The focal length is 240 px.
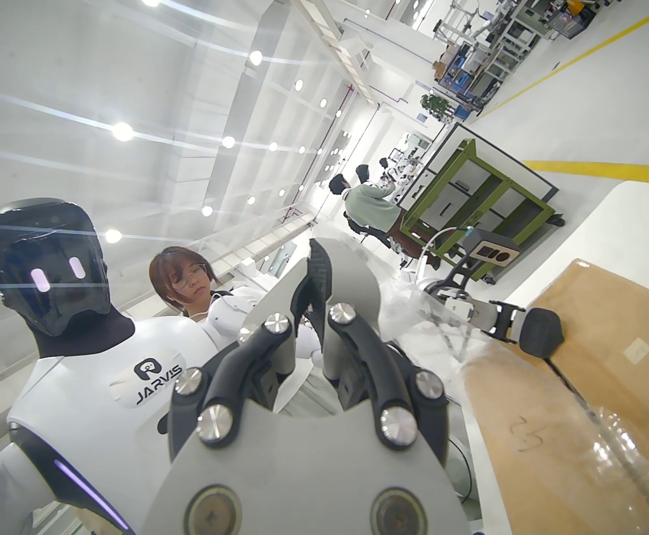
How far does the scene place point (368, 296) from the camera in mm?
96

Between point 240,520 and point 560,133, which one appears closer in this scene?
point 240,520

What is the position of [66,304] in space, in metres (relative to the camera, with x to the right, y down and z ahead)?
(-0.406, 0.072, 0.371)

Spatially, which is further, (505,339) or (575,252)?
(575,252)

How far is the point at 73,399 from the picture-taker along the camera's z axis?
0.290 m

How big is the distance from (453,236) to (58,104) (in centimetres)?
425.5

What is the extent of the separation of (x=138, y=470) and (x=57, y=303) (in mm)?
284

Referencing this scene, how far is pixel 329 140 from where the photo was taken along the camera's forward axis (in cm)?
660.3

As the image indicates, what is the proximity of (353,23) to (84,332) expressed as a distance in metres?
6.858

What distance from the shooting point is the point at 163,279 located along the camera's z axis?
0.713m

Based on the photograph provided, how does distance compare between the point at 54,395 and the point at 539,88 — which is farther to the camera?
the point at 539,88

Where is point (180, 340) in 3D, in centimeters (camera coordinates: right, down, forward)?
(-23.2, 13.7, 41.0)

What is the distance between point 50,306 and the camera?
35.5 centimetres

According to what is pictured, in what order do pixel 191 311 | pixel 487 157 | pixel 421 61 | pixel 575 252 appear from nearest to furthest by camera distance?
pixel 575 252, pixel 191 311, pixel 487 157, pixel 421 61

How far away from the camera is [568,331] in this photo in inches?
10.04

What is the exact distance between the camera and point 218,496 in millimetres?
47

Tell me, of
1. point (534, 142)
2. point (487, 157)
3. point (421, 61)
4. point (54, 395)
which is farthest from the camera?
point (421, 61)

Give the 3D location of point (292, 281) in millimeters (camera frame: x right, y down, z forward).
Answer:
(-11, 10, 108)

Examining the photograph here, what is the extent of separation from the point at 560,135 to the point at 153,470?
2.825 m

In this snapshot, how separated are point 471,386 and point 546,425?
0.427 feet

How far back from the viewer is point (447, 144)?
5.236 ft

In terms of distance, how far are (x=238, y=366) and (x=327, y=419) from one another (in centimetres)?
2.9

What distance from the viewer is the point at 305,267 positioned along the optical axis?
0.114 m
